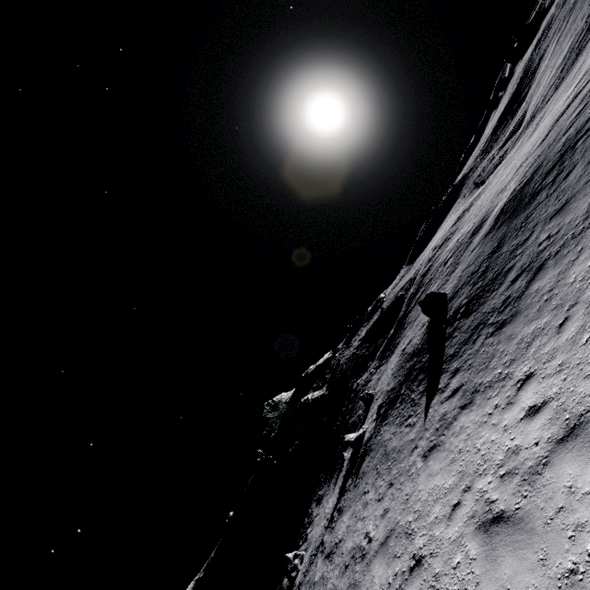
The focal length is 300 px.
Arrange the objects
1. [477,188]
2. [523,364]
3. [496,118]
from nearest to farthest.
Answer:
[523,364] < [477,188] < [496,118]

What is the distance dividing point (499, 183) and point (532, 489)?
22762 millimetres

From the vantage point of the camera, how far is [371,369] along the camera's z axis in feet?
106

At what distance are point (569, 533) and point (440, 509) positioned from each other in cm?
332

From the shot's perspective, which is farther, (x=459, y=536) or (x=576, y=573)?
(x=459, y=536)

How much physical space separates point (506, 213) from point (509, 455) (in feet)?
43.0

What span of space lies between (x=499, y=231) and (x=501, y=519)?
1299 centimetres

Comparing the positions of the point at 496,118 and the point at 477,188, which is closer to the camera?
the point at 477,188

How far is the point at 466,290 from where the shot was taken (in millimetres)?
13711

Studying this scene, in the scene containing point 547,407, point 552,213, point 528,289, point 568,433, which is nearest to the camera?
point 568,433

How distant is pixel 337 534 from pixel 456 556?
9746 millimetres

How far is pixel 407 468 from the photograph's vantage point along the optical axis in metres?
8.98

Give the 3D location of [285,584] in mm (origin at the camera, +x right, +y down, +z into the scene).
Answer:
(-710, 21201, 21641)

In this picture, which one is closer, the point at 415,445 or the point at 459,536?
the point at 459,536

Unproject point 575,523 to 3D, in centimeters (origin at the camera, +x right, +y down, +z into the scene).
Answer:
(302, 245, 317)

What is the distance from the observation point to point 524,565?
3445mm

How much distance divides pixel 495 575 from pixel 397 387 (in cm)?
1321

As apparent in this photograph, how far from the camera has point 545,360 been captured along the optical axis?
5.71 m

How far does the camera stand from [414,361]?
52.2 ft

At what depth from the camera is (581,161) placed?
9.41 m

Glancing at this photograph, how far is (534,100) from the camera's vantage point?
3112cm

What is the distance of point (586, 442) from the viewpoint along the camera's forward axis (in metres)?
3.67

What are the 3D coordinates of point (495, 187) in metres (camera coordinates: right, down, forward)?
(14.48, -7.75, 21.30)
